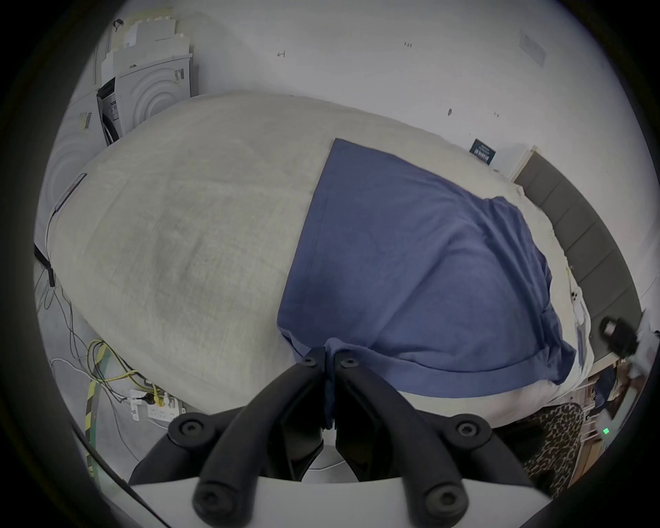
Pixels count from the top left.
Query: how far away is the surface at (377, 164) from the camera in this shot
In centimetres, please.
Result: Roughly 36.1 cm
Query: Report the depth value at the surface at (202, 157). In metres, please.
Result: Roughly 0.281 m
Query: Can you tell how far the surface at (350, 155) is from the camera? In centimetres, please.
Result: Roughly 35.7 cm
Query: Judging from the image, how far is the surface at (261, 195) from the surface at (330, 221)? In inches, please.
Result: Roughly 4.0 in
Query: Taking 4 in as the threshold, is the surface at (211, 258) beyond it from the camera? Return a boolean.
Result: True
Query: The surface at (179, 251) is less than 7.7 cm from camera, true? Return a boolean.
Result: False
